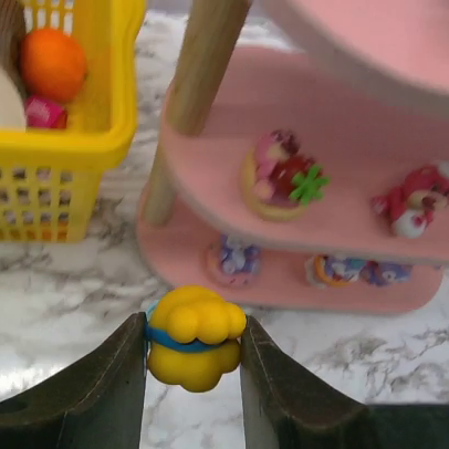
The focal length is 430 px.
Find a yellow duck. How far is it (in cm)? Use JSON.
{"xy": [194, 329], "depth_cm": 12.2}
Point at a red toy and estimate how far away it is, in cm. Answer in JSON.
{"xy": [427, 190], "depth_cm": 30.3}
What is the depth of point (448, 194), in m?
0.303
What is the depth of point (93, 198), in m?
0.349
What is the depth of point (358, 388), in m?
0.505
